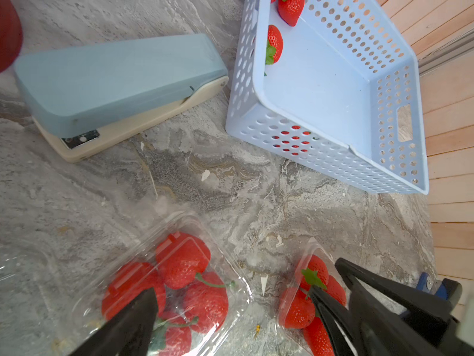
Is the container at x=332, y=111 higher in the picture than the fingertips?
yes
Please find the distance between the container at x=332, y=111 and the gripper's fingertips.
roughly 32.0 cm
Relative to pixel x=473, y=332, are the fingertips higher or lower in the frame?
higher
